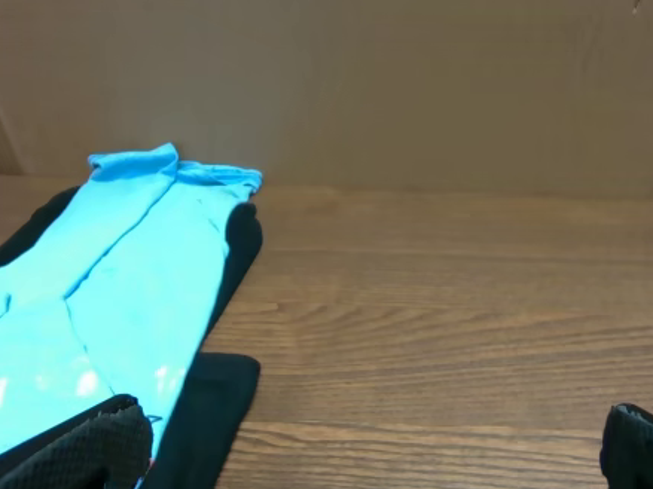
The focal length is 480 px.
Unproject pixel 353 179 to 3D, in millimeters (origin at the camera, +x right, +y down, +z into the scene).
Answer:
(35, -83, 613)

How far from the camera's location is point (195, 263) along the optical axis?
0.45 meters

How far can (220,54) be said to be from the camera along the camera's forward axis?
1.797 ft

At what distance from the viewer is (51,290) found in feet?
1.31

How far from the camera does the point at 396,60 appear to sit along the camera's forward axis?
526 millimetres

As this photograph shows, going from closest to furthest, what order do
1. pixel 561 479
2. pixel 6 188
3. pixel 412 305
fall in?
pixel 561 479
pixel 412 305
pixel 6 188

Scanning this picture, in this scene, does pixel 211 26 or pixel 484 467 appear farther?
pixel 211 26

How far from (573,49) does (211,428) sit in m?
0.50

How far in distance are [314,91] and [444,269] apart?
258 mm

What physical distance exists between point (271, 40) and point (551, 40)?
0.30 m

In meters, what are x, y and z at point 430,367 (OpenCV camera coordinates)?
(0.074, 0.088, 0.337)

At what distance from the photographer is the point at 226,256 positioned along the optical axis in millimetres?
463

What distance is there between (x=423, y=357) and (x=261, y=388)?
0.381ft

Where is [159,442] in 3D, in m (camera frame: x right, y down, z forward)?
(-0.094, 0.112, 0.282)

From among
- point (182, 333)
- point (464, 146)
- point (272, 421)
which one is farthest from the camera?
point (464, 146)

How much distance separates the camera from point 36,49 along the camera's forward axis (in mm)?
571

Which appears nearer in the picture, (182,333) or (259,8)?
(182,333)

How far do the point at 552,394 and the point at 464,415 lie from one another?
0.07 metres

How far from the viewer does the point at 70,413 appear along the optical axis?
28.8 cm

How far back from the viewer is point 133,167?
0.61 m

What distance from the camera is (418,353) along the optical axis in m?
0.35

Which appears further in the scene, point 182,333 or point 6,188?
point 6,188

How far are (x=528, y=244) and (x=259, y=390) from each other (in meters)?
0.31
